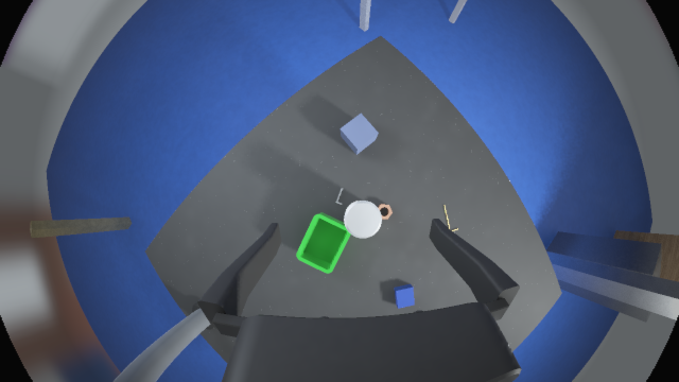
Prompt: Quick one: in the hand's frame, is the block at column 404, row 296 up or down from the tool line, and how far?
[A] 32 cm down [B] 32 cm up
Response: [A] 32 cm down

Prompt: Relative to the gripper, how far over to the left or right is the block at column 404, row 296?
[A] 14 cm right [B] 14 cm left
Response: [A] 14 cm right

Prompt: How much further along its pointing direction must the tool tip go to reach the level of the block at column 404, row 296?
[A] 52 cm [B] 21 cm [C] 33 cm
Response: [B] 21 cm

